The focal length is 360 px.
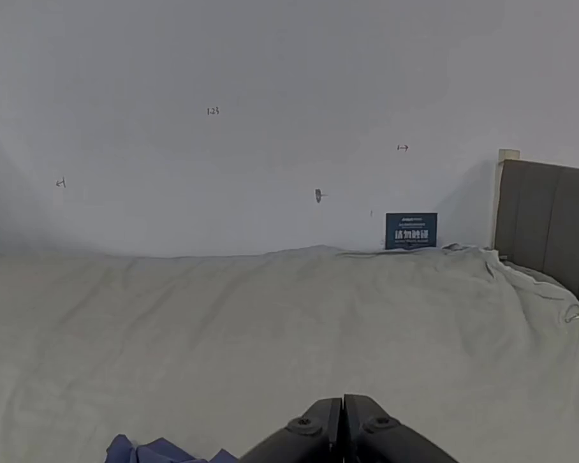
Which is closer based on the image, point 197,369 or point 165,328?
point 197,369

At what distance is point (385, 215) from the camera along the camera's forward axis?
1.170 metres

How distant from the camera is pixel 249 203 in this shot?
1.199 meters

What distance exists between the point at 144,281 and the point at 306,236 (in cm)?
53.8

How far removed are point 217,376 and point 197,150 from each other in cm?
82.8

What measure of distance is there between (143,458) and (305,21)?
118.1 centimetres

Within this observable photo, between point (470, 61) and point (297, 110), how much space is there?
605 mm

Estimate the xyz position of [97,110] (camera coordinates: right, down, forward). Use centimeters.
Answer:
(-70.3, -43.2, 116.6)

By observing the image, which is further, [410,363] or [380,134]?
[380,134]

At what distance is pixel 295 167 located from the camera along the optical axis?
1.160 meters

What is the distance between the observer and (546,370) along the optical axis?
428 millimetres

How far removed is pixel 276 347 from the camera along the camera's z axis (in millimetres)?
604

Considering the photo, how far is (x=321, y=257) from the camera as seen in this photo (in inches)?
42.58

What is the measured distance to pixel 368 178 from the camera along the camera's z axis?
3.762 ft

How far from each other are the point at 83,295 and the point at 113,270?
7.53 inches

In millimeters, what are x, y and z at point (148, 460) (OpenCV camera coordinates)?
(-174, 261, 352)

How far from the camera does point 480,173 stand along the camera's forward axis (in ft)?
3.628

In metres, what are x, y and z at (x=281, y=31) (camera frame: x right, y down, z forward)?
(-0.045, -0.640, 1.060)

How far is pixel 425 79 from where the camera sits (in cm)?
105.3

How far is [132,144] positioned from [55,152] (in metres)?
0.366

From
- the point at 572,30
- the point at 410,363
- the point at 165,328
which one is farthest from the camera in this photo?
the point at 572,30

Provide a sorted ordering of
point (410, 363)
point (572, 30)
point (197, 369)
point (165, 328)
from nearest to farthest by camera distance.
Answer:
point (410, 363) < point (197, 369) < point (165, 328) < point (572, 30)
